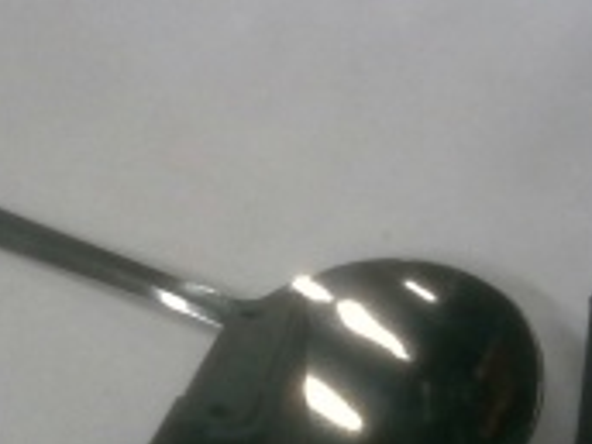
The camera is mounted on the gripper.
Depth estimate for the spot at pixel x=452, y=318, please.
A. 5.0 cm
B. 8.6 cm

B

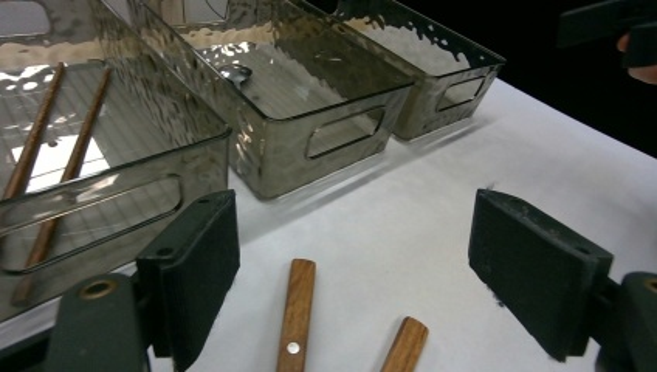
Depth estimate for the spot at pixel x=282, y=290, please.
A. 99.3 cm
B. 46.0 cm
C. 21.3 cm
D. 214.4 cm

C

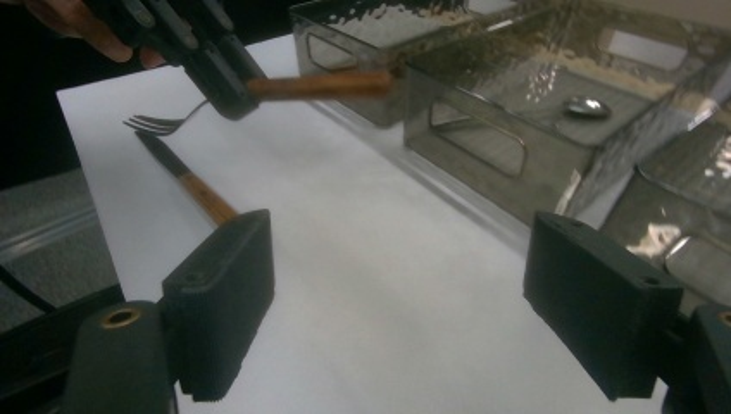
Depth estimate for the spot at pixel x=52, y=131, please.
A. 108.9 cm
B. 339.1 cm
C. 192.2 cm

A

